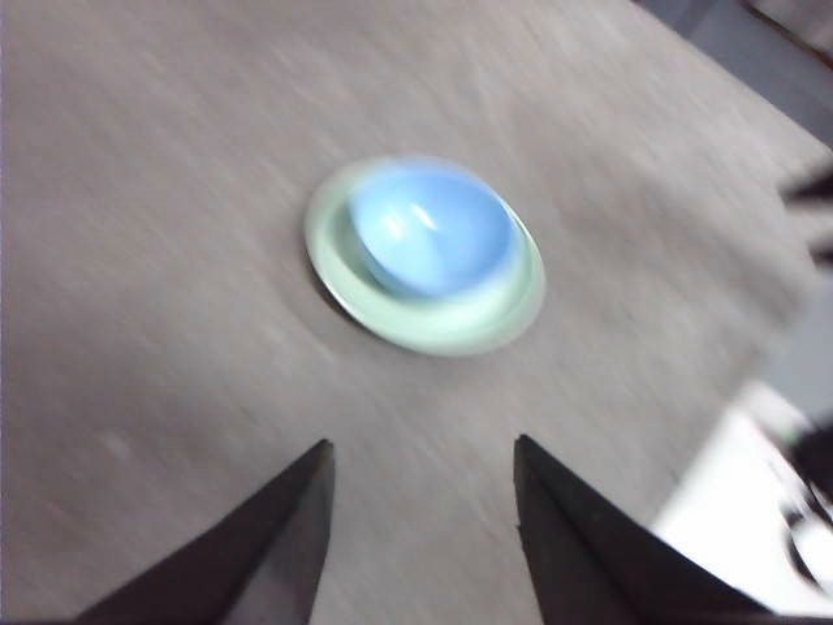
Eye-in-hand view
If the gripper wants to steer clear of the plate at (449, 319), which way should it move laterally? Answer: Left.
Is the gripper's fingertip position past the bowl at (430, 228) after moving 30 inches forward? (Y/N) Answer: Y.
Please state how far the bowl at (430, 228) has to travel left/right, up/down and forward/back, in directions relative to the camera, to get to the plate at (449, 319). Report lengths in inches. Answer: Right 0.6 inches; down 3.2 inches; back 1.6 inches.
